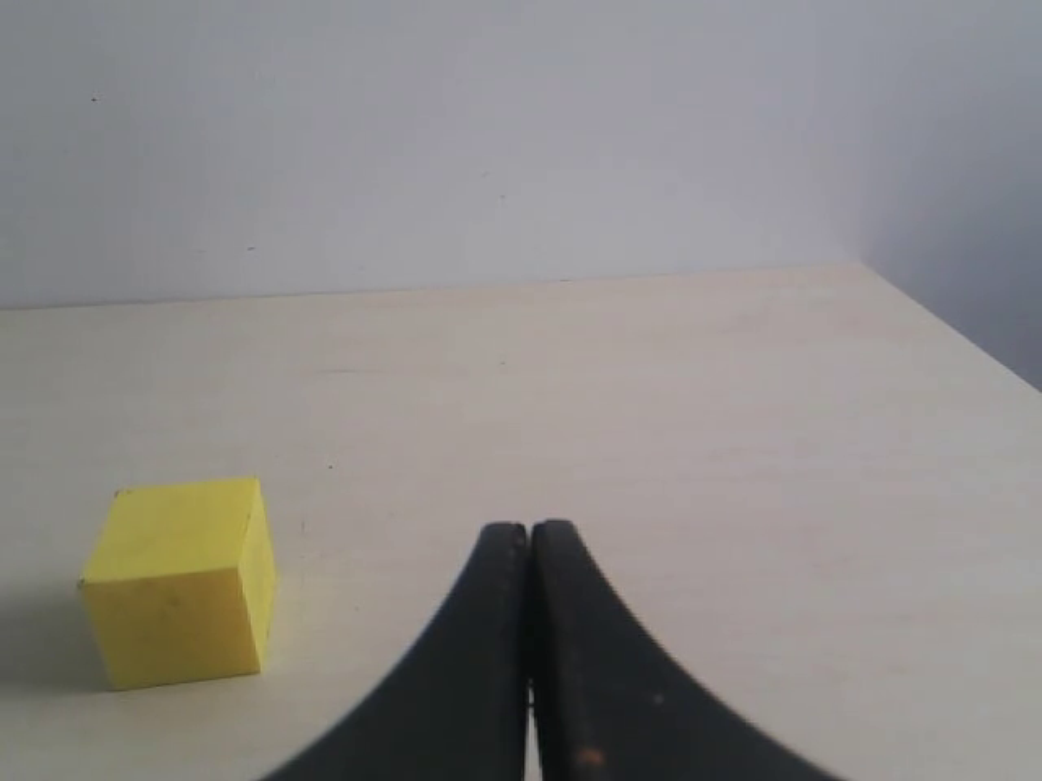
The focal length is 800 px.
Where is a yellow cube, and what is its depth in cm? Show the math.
Location: (181, 580)
Opposite edges: (167, 485), (187, 681)
Apparent span = √((187 - 167)² + (681 - 485)²) = 197 px
Real span ≈ 7.8 cm
Depth = focal length × real span / apparent span = 800 × 7.8 / 197 = 31.7 cm
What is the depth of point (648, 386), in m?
0.524
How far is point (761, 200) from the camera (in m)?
0.675
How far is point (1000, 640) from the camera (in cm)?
33.8
